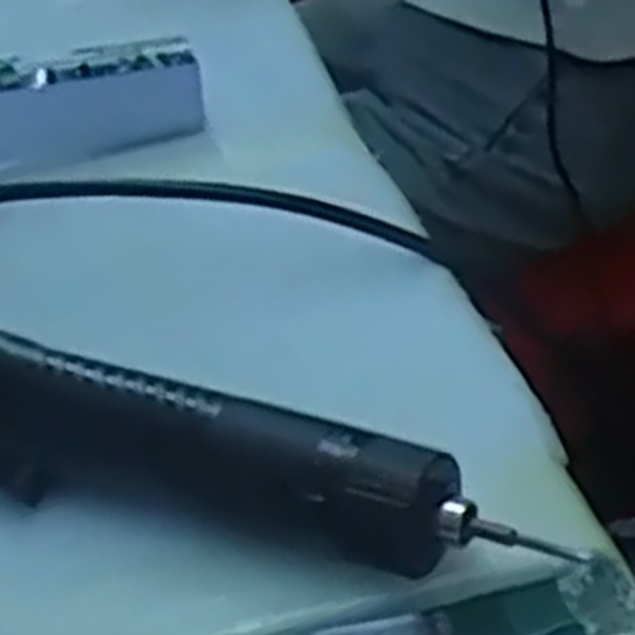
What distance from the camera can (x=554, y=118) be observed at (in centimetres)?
83.8

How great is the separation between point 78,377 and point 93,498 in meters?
0.035

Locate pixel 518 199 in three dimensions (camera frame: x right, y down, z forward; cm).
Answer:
(13.1, -7.7, 85.3)

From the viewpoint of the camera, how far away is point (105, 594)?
34.5cm

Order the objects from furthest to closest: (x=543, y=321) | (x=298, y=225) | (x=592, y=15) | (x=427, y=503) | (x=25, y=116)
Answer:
1. (x=543, y=321)
2. (x=592, y=15)
3. (x=25, y=116)
4. (x=298, y=225)
5. (x=427, y=503)

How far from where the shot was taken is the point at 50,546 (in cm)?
36.5

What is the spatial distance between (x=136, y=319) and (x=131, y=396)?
14.9 centimetres

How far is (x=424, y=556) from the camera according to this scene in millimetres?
327

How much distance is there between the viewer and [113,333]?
0.507 metres

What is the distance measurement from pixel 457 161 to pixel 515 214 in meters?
0.051

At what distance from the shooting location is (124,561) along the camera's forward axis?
354 millimetres

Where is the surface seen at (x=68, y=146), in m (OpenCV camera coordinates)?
(-0.112, -0.076, 0.592)

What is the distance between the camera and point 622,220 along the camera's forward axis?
897 millimetres

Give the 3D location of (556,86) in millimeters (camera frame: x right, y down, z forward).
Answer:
(151, -145, 828)

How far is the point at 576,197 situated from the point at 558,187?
0.018 meters

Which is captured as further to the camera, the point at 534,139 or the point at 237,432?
the point at 534,139

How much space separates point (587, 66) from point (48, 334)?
0.445 metres

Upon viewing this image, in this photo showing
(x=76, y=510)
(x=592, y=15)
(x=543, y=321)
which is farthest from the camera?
(x=543, y=321)

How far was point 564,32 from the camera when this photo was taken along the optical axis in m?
0.816

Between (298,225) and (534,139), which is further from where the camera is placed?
(534,139)

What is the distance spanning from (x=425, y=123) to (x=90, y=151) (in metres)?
0.299

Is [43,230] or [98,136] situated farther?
[98,136]

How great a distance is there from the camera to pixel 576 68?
2.698ft
